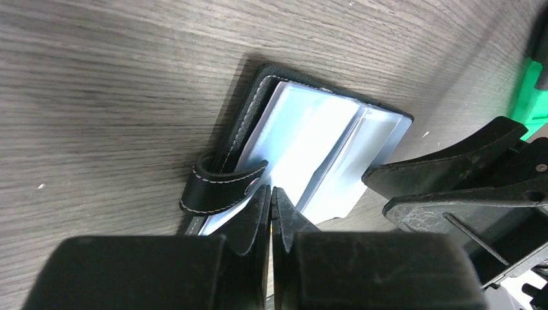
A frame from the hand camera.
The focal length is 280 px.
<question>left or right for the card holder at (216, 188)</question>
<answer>Left</answer>
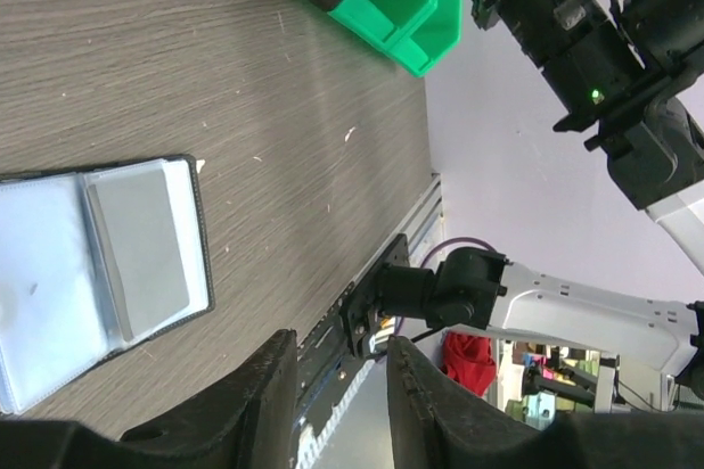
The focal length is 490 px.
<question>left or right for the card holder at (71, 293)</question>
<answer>Left</answer>
